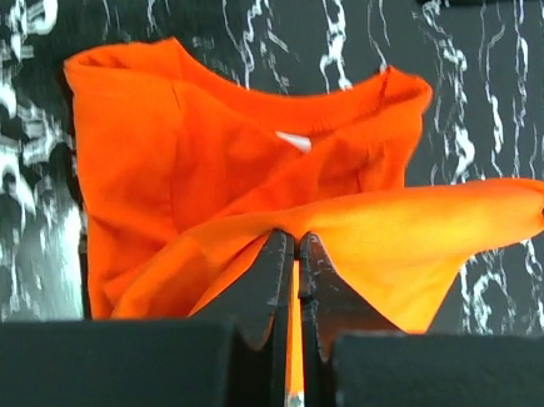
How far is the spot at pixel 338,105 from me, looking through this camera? 33.5 cm
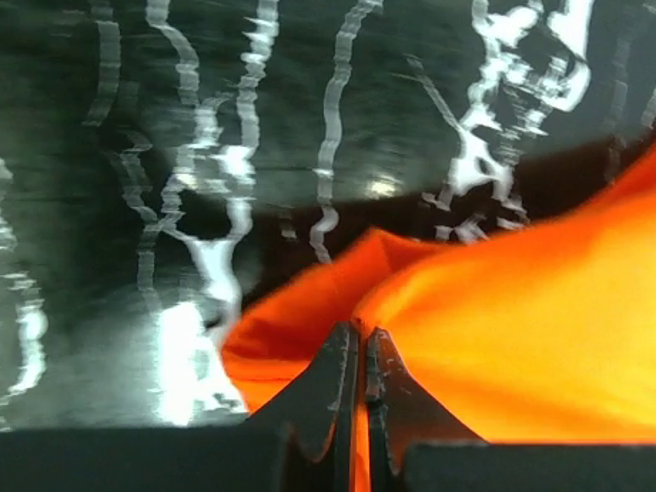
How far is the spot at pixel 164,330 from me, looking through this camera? 17.2 cm
